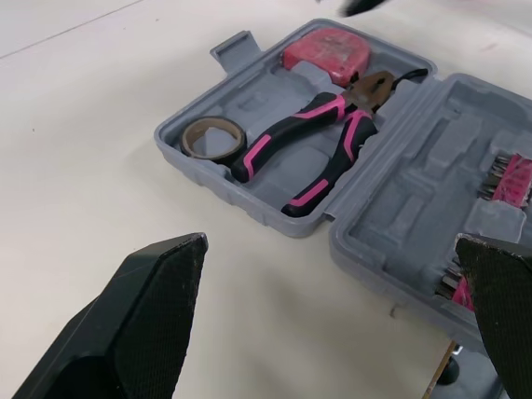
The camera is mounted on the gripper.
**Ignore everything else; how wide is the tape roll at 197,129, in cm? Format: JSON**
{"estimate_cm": 4.2}

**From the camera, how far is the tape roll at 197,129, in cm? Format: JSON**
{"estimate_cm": 24.6}

